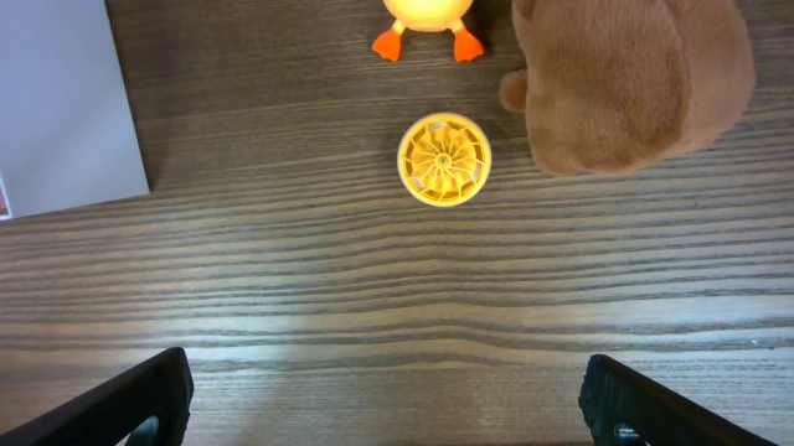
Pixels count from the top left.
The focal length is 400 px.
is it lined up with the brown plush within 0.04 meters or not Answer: No.
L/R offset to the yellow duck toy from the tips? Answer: 0.021 meters right.
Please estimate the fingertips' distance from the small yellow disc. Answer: 0.149 meters.
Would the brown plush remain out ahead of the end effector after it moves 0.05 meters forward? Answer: Yes.
